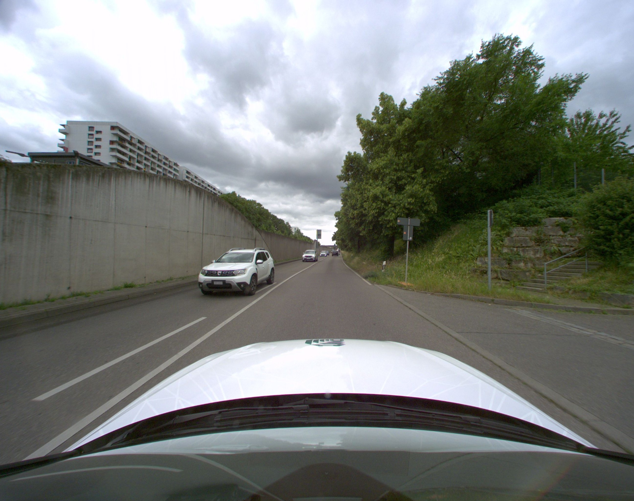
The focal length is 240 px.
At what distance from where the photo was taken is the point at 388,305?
658 centimetres

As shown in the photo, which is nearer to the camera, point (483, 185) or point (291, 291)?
point (291, 291)

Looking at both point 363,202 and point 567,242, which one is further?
point 363,202

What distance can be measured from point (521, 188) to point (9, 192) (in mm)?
23702

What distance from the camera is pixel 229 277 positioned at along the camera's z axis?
8.17m

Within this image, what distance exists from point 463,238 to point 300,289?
9409mm

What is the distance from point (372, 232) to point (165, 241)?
40.6 feet

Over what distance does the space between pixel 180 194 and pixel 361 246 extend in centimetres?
3024

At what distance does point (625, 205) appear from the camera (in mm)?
7415

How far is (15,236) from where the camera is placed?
5509 millimetres

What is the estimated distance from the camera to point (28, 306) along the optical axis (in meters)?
5.44

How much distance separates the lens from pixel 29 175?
572 centimetres

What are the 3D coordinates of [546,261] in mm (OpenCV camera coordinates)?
(9910, 554, 10453)

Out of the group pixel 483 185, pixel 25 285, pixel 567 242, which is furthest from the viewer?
pixel 483 185

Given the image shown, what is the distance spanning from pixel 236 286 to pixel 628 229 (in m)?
13.0

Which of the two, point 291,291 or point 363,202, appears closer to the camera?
point 291,291

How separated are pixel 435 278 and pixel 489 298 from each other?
196cm

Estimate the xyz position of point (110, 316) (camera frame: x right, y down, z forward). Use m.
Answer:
(-4.82, 1.53, 5.41)

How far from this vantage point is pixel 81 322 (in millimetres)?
5001

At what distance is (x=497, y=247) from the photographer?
10.9 metres

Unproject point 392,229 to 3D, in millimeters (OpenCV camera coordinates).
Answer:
(4454, -1237, 14924)

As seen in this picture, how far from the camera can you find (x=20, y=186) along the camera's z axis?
18.3 ft

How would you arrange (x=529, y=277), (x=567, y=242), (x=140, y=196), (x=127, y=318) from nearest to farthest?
(x=127, y=318) < (x=140, y=196) < (x=529, y=277) < (x=567, y=242)
